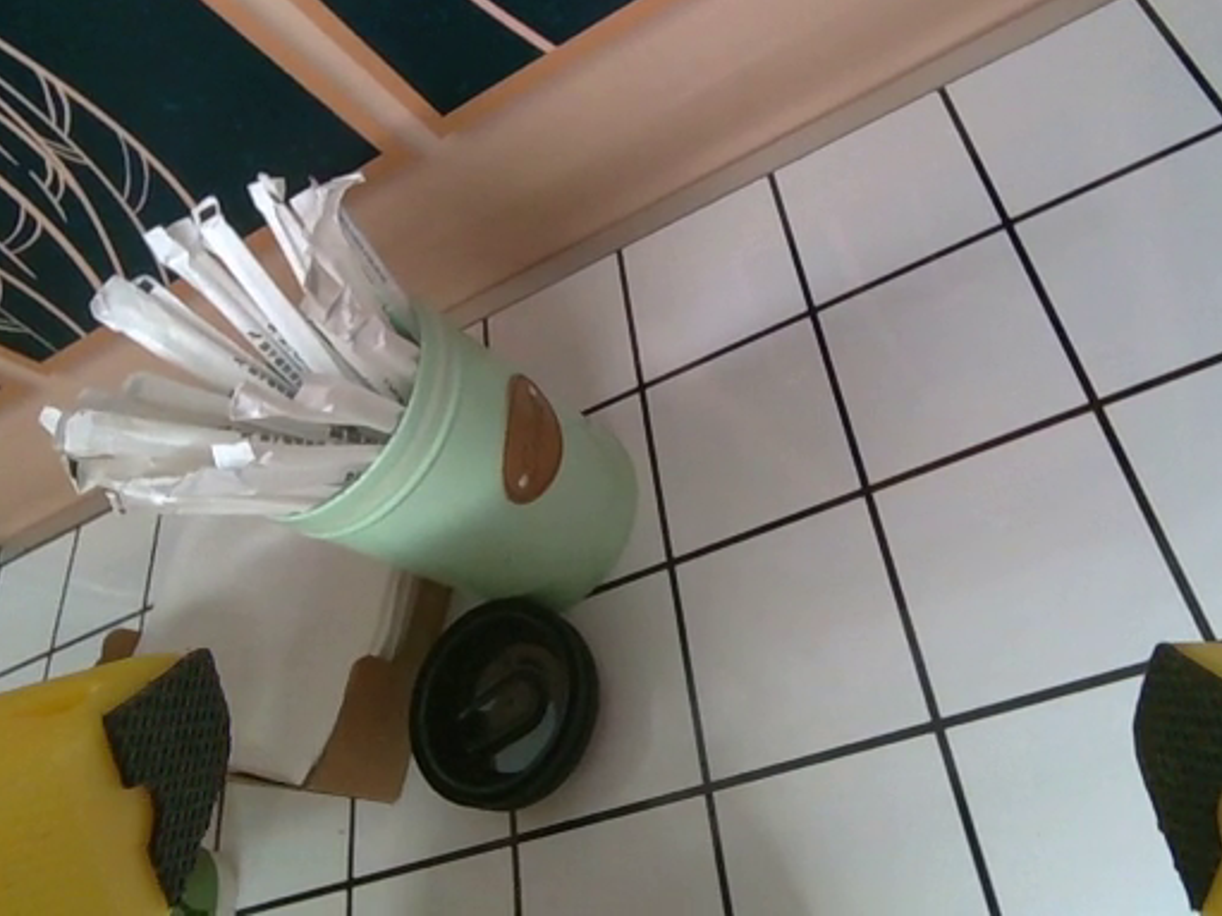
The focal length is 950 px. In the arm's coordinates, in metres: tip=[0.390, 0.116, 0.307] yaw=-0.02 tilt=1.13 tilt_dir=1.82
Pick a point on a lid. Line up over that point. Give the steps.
Lid: pixel (508, 704)
Going straight down, the gripper lands at: (1132, 893)
Error right in the image ≈ -0.243 m
Error up in the image ≈ 0.087 m
Image right, in the arm's axes = (cos(yaw), sin(yaw)) = (cos(-0.02), sin(-0.02)) = (1.000, -0.020)
Image up, in the arm's axes = (-sin(yaw), cos(yaw)) = (0.020, 1.000)
Move = error right * image right + error up * image up = -0.243 * (1.000, -0.020) + 0.087 * (0.020, 1.000) = (-0.241, 0.092) m
Target = tip + move = (0.390, 0.116) + (-0.241, 0.092) = (0.149, 0.208) m
Distance to move = sqrt((-0.241)^2 + 0.092^2) = 0.258 m
Already lined up (within 0.02 m)? 0.258 >= 0.02, so no
